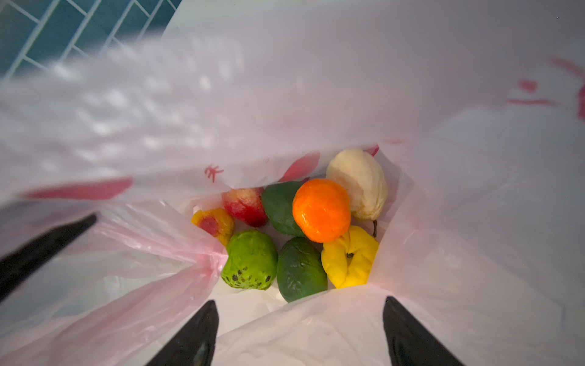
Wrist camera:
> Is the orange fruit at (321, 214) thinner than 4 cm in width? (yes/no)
No
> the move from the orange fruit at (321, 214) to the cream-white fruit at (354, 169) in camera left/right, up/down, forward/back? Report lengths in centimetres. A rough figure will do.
4 right; 4 up; 3 forward
